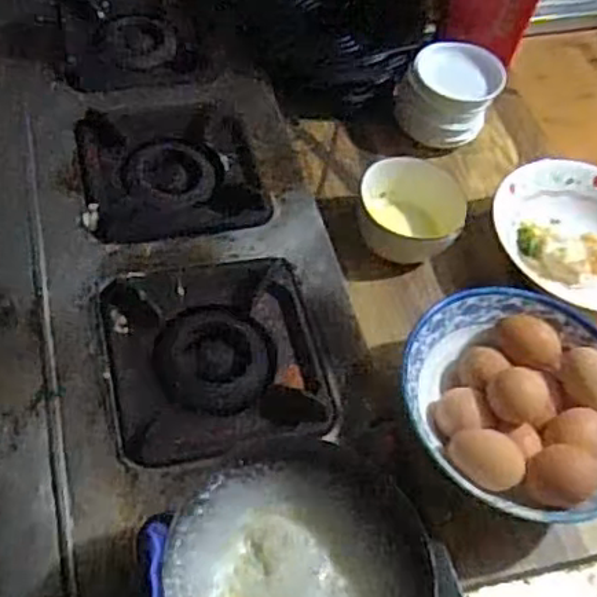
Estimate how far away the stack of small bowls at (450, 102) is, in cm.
84.4
